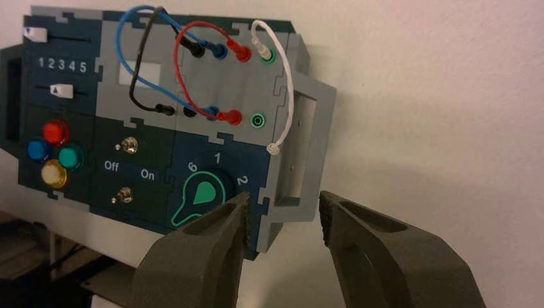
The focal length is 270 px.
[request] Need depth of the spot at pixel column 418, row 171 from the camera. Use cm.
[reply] 27.6 centimetres
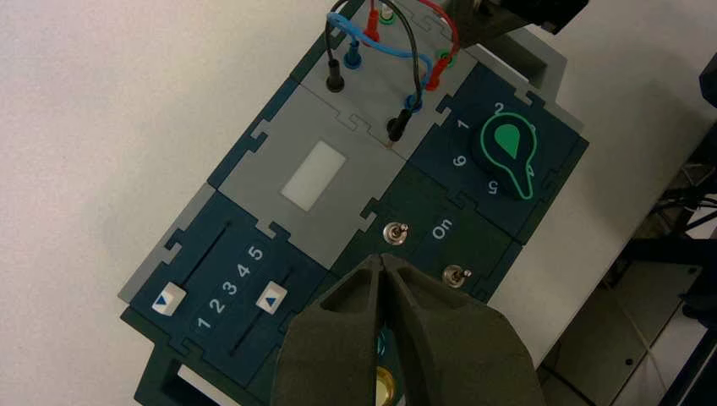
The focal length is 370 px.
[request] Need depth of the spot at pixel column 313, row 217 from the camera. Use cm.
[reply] 25.1 centimetres
